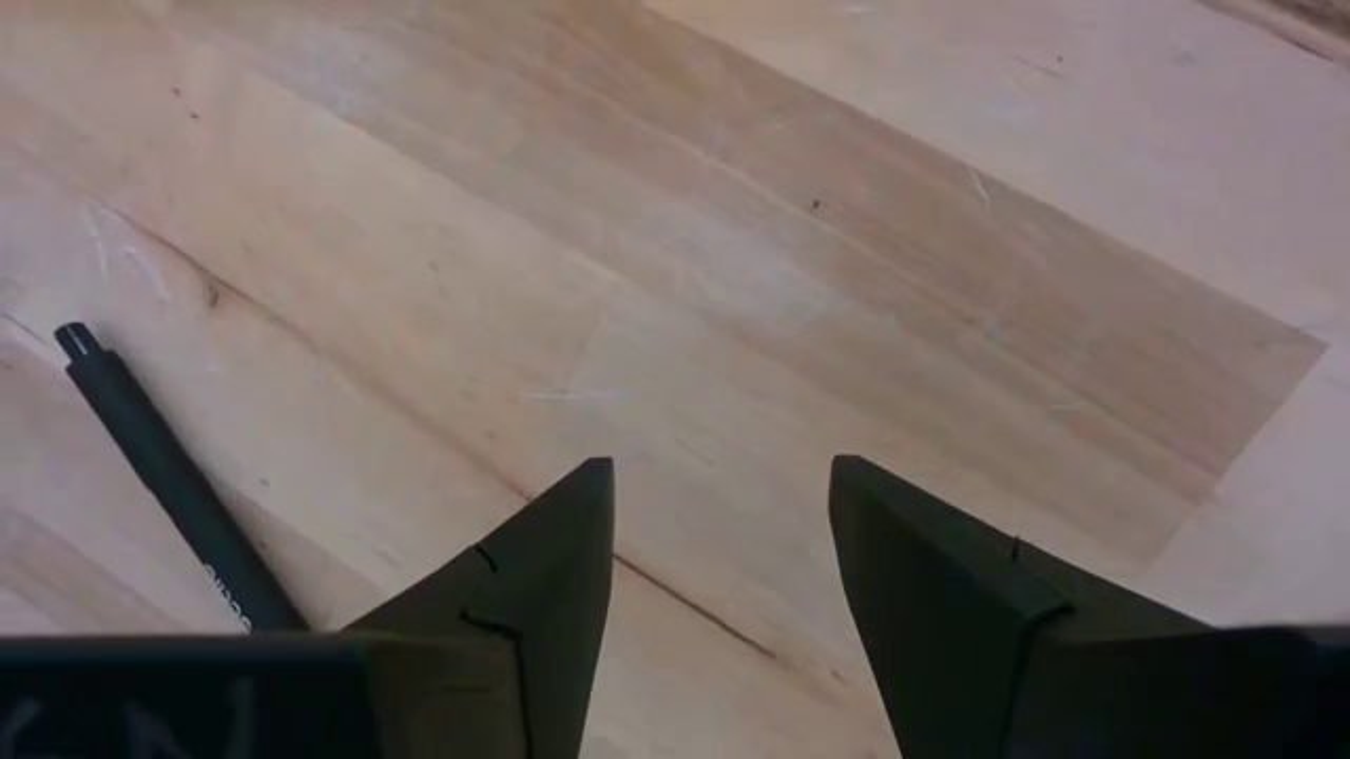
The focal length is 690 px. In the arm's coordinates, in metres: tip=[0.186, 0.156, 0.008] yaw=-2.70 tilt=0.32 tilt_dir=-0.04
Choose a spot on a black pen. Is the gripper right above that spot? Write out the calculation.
Black pen: at (159, 485)
Spot straight below the gripper: (760, 458)
Error right in the picture ≈ -0.136 m
Error up in the picture ≈ -0.016 m
Picture right, in the arm's axes = (cos(yaw), sin(yaw)) = (cos(-2.70), sin(-2.70)) = (-0.904, -0.427)
Picture up, in the arm's axes = (-sin(yaw), cos(yaw)) = (0.427, -0.904)
Move = error right × picture right + error up × picture up = -0.136 × (-0.904, -0.427) + (-0.016) × (0.427, -0.904) = (0.116, 0.073) m
Target = tip + move = (0.186, 0.156) + (0.116, 0.073) = (0.302, 0.229) m
Length of the move = √(0.116² + 0.073²) = 0.137 m
Lined up (within 0.02 m)? 0.137 ≥ 0.02, so no
